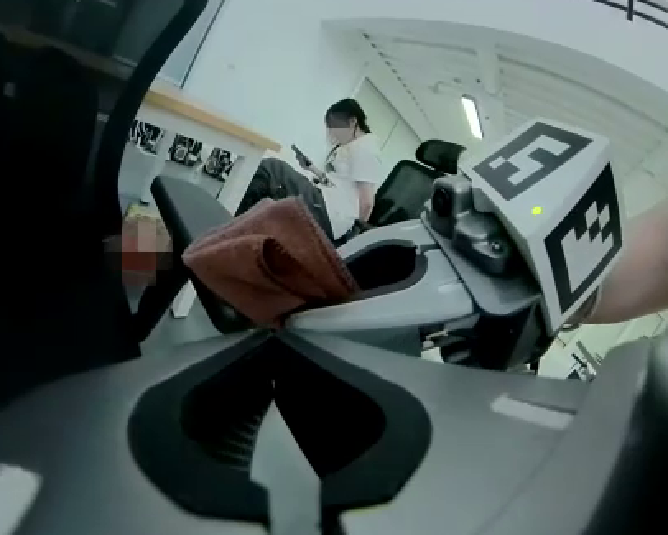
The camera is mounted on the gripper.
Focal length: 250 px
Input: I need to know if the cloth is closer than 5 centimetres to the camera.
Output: no
